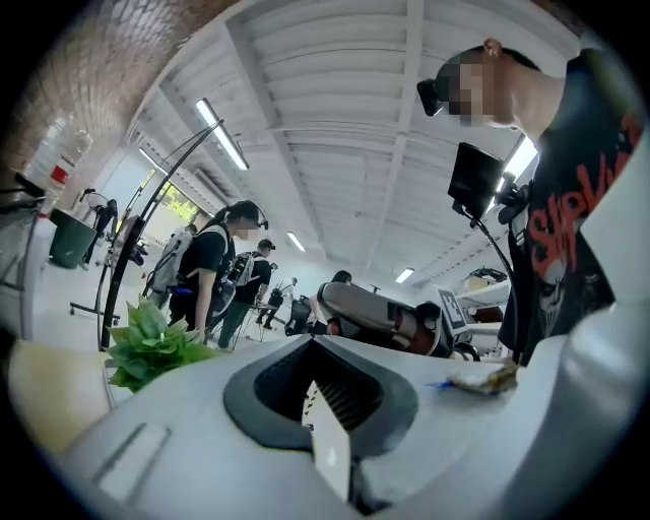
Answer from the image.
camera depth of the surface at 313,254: 211 in.
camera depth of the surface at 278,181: 109 in.
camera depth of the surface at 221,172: 104 in.
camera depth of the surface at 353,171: 78 in.
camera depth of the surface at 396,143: 48 in.
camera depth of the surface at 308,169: 88 in.
